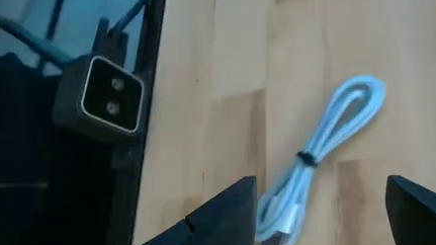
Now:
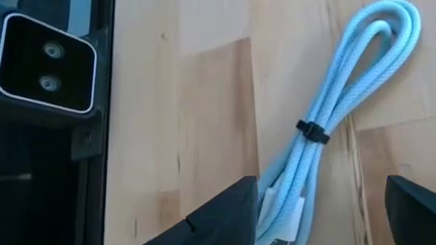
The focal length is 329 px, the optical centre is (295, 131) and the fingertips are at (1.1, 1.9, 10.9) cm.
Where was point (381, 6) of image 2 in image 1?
[359, 81]
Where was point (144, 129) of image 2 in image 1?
[175, 149]
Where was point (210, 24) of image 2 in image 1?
[236, 76]
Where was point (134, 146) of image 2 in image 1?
[166, 161]
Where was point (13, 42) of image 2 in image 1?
[94, 76]
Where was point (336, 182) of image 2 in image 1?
[321, 196]
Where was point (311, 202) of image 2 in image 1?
[303, 208]
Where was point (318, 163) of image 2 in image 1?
[310, 181]
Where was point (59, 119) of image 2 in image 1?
[110, 136]
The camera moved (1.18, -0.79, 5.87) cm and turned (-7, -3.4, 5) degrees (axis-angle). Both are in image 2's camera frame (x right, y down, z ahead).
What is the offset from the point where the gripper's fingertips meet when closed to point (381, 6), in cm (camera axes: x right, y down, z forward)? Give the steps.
Same point in image 1: (359, 81)
Lens distortion: small
Without the rotation = (359, 81) rotated by (7, 3.4, -5) degrees = (375, 31)
Parallax in y = 31 − 6 = 25 px
Pixels from centre = 31 − 131 = -100 px
Depth = (focal length × move down − pixels from centre × move ahead) / parallax = (329 × (-0.79) − (-100) × 5.87) / 25 = (-259.91 − (-587)) / 25 = 327.09 / 25 = 13.1 cm
Right of the camera = (x − centre x) × depth / focal length = (381 − 295) × 13.1 / 329 = 3.4 cm
Down from the camera = (y − centre y) × depth / focal length = (6 − 131) × 13.1 / 329 = -5.0 cm
Offset = (right, down, depth) − fingertips = (3.4, -5.0, 13.1) − (1.1, 1.9, 10.9) = (2.3, -6.9, 2.2) cm
Would the fingertips close on that exact spot? no
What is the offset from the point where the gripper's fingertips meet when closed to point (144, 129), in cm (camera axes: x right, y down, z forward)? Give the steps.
Same point in image 1: (175, 149)
Lens distortion: small
Without the rotation = (175, 149) rotated by (7, 3.4, -5) degrees = (197, 118)
Parallax in x = 197 − 144 = 53 px
Pixels from centre = 197 − 295 = -98 px
Depth = (focal length × move right − pixels from centre × move ahead) / parallax = (329 × 1.18 − (-98) × 5.87) / 53 = (388.22 − (-575.26)) / 53 = 963.48 / 53 = 18.2 cm
Right of the camera = (x − centre x) × depth / focal length = (144 − 295) × 18.2 / 329 = -8.4 cm
Down from the camera = (y − centre y) × depth / focal length = (129 − 131) × 18.2 / 329 = -0.1 cm
Offset = (right, down, depth) − fingertips = (-8.4, -0.1, 18.2) − (1.1, 1.9, 10.9) = (-9.5, -2.0, 7.3) cm
Would the fingertips close on that exact spot? no
